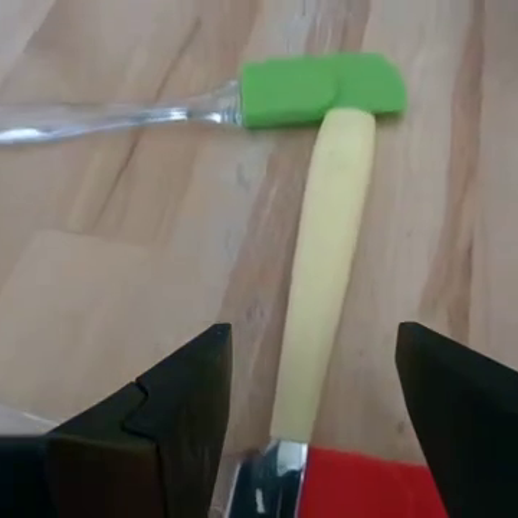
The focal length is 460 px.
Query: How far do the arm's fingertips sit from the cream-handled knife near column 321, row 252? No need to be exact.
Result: Something like 4 cm.
